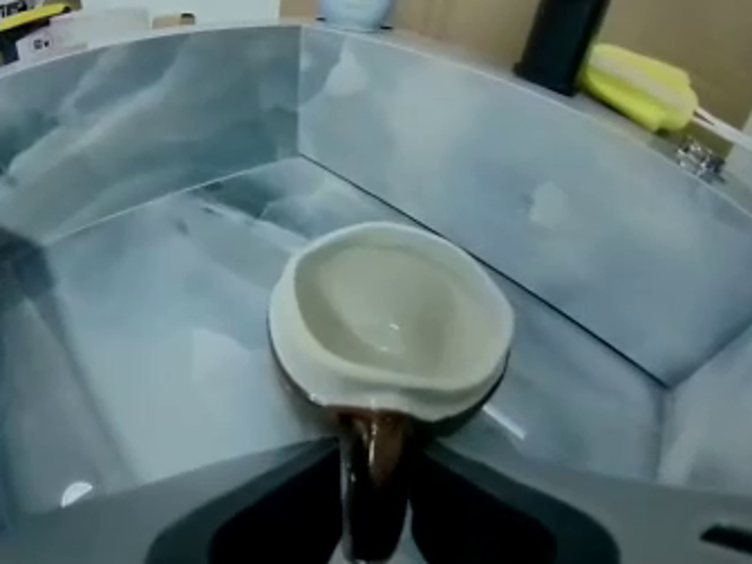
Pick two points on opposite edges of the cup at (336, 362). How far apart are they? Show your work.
Actual size ≈ 6.8 cm
Edges: (270, 321), (433, 422)
Size in the image = √((433 − 270)² + (422 − 321)²) = 192 px
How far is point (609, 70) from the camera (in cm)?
19.9
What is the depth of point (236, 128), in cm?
27.1
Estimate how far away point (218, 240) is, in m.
0.23
